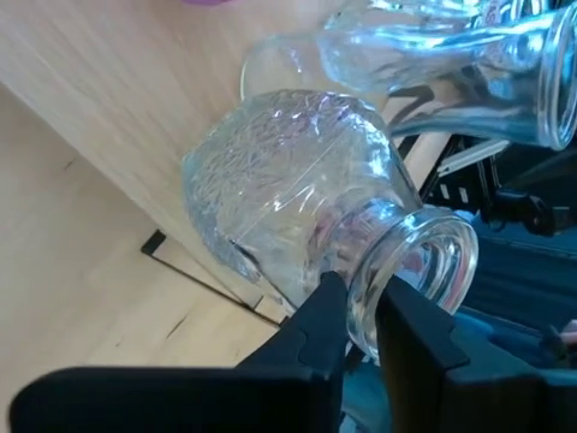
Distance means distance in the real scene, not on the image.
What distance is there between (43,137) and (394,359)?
0.905 feet

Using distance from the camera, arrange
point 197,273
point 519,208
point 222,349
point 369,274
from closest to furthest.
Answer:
point 369,274
point 197,273
point 222,349
point 519,208

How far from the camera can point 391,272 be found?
9.7 centimetres

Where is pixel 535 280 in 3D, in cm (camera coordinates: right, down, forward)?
(166.2, 43.3, 247.2)

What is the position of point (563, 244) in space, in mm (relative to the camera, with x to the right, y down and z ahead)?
(1885, 194, 2505)

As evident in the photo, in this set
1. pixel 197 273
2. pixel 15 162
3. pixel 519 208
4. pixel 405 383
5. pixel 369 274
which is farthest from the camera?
pixel 519 208

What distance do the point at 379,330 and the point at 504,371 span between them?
39 mm

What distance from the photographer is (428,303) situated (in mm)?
82

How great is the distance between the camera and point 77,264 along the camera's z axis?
0.298m

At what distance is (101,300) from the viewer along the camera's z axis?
0.313 m

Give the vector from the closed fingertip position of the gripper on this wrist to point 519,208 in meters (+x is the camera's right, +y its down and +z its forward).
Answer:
(0.488, -0.037, 0.702)

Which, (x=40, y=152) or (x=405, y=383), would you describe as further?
(x=40, y=152)

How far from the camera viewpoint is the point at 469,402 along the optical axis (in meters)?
0.048

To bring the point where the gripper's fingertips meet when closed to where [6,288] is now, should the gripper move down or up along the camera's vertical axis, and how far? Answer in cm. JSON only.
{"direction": "down", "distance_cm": 2.7}

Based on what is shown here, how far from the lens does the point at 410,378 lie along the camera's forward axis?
0.231 ft

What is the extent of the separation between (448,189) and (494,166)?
0.131 m

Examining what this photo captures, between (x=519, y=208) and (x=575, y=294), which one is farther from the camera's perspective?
(x=575, y=294)

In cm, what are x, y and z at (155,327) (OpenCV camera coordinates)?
(-11.6, 9.7, 34.9)

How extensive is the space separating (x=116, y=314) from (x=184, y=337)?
2.82 inches

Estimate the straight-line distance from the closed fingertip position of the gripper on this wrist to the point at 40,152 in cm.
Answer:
25.2

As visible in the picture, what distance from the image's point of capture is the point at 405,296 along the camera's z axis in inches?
3.38

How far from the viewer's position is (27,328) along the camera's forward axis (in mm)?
284

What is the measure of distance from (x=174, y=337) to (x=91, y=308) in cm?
8.2

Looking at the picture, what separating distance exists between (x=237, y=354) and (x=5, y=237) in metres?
0.240

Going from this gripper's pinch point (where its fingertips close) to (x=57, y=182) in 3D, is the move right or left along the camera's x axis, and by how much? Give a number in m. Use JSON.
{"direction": "left", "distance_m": 0.177}

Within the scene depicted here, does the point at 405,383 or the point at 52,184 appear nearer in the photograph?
the point at 405,383

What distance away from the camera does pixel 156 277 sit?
34.1 cm
